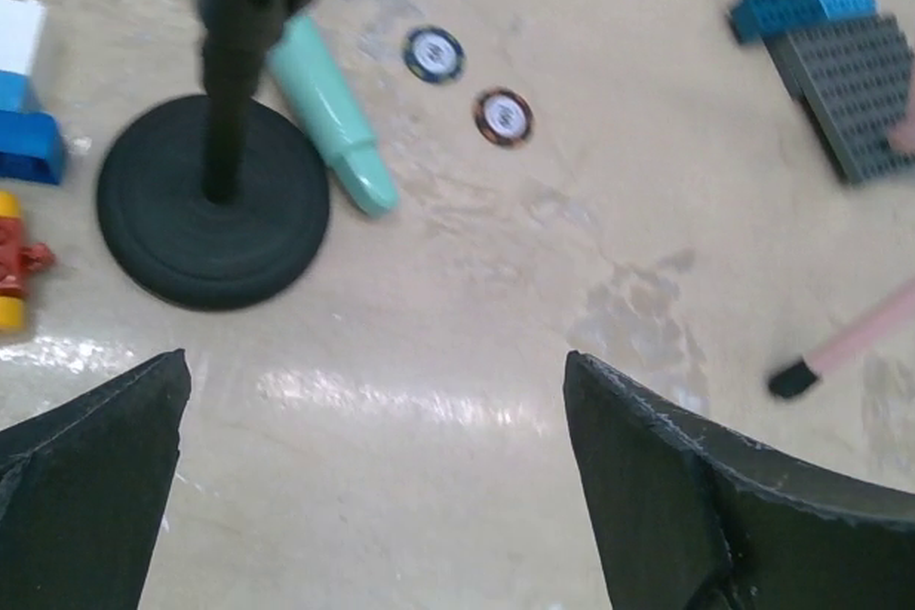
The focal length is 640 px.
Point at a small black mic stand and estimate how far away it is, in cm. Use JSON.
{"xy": [212, 202], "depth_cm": 31.2}
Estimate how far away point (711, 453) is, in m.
0.086
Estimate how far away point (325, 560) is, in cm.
30.0
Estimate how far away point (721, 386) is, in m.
0.392
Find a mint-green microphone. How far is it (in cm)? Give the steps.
Position in the image: (335, 120)
Edge pixels: (305, 133), (359, 105)
Size in the image = √((359 - 305)² + (133 - 105)²) = 61 px
True size ≈ 3.2 cm
Depth = focal length · true size / size in the image = 640 · 3.2 / 61 = 33.6 cm
